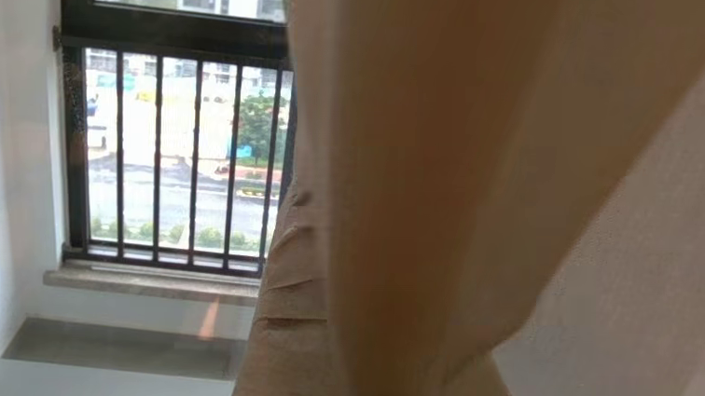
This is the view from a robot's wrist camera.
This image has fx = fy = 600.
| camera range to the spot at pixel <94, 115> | 6 ft. |
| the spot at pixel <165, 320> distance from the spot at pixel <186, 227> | 1 ft. |
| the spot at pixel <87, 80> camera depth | 6 ft. |
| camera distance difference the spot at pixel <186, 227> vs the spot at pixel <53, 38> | 1 ft. |
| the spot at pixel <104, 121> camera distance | 6 ft. |
